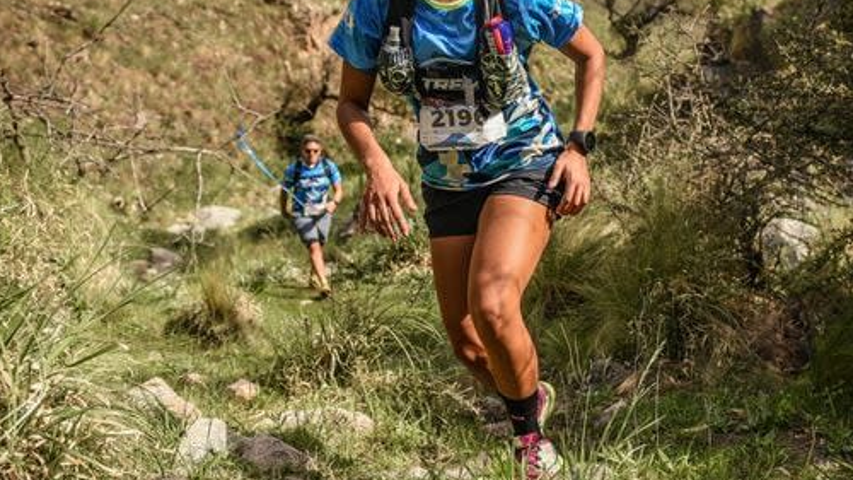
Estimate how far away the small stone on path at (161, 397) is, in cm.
410.9
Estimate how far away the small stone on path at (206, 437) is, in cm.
343.0
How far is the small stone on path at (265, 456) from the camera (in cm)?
346.5
